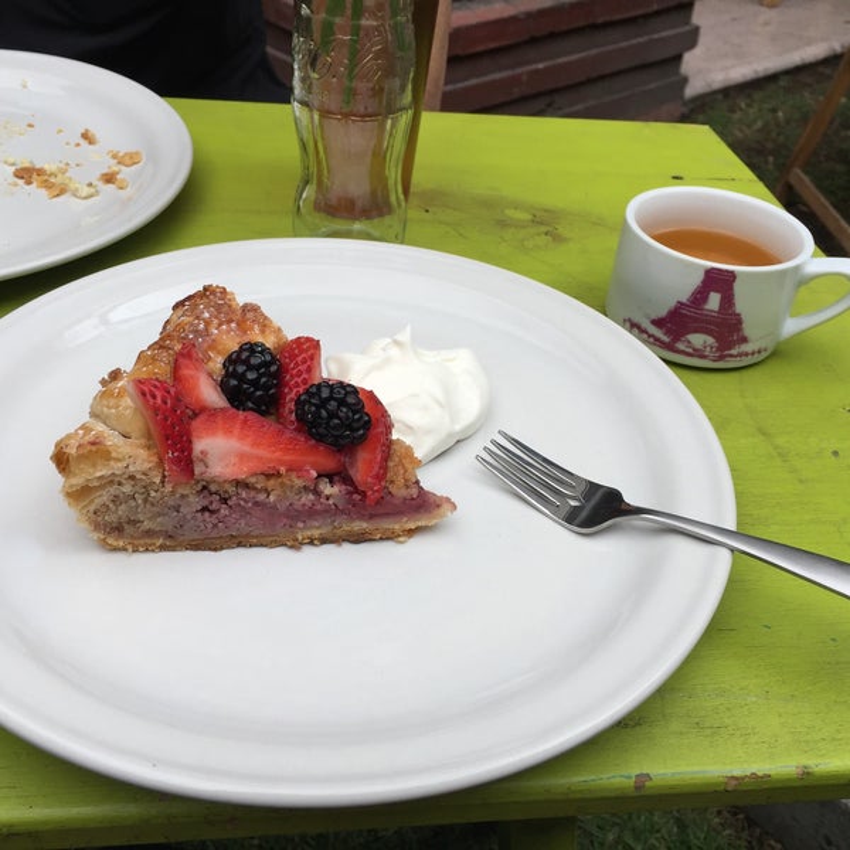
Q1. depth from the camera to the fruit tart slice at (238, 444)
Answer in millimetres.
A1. about 464 mm

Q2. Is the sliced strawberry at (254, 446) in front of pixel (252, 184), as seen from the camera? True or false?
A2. true

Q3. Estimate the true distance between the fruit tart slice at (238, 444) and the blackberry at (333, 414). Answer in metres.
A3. about 0.031 m

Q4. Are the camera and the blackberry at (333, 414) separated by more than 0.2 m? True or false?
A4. true

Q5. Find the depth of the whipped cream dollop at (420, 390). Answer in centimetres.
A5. about 49.4 cm

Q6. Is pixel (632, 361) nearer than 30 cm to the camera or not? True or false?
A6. false

